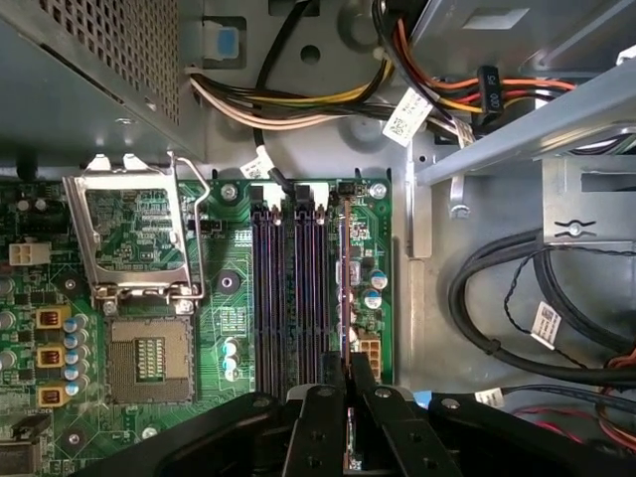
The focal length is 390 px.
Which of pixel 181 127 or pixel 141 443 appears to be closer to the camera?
pixel 141 443

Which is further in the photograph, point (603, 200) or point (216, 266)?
point (216, 266)

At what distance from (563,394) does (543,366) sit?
0.048 ft

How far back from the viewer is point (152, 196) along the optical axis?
0.618ft

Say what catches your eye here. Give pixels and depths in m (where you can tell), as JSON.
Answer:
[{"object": "motherboard", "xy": [230, 299], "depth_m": 0.191}, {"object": "ram", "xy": [344, 288]}]

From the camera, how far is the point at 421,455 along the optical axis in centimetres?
8.0

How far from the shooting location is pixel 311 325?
18.7 cm

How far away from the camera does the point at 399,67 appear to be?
0.147m

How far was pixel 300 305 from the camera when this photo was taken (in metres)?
0.187

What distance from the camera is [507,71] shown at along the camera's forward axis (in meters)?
0.178

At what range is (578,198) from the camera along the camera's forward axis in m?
0.153

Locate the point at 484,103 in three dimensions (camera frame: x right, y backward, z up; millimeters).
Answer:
(71, -168, 60)

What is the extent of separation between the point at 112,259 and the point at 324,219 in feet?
0.341

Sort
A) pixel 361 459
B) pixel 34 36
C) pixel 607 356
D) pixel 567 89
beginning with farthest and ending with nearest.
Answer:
pixel 607 356, pixel 567 89, pixel 361 459, pixel 34 36

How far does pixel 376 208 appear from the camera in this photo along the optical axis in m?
0.194

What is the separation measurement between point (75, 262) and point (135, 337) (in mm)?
46

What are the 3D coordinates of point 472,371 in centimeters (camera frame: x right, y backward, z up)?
(8.3, -21.2, -7.0)

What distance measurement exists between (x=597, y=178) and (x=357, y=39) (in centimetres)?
13.0
